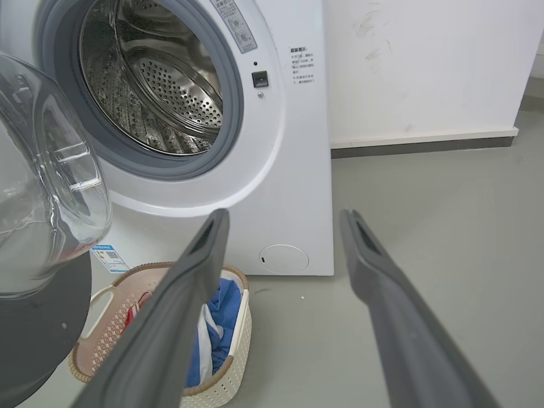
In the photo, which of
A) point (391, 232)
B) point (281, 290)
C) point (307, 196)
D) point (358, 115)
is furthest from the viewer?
point (358, 115)

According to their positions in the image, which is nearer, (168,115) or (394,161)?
(168,115)

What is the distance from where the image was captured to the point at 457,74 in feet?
2.866

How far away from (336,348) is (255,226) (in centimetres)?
29.5

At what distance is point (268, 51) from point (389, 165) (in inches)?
30.93

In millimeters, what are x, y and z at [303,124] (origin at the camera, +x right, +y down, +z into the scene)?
(47, -122, 426)

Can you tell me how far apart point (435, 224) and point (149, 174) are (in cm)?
74.2

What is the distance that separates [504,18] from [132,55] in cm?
108.7

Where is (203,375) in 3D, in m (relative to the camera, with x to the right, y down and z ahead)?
(-0.117, 0.290, 0.474)

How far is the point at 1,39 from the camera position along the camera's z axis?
423mm

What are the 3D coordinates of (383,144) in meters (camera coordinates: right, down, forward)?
(0.416, -0.224, 1.038)

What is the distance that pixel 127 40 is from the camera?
0.757 meters

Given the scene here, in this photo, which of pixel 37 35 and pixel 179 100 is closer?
pixel 37 35

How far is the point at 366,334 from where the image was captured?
1.878 feet

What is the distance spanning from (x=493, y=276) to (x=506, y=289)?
0.036 meters

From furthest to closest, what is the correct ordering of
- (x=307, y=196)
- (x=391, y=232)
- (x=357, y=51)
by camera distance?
(x=357, y=51), (x=391, y=232), (x=307, y=196)

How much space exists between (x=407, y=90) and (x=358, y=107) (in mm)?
165

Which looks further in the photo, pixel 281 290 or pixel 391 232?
pixel 391 232

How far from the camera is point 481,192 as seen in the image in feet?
2.750

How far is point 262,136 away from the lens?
1.539ft

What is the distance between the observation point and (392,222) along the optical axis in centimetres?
80.3

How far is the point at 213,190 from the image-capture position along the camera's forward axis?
555 millimetres

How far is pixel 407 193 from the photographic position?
89.1 cm
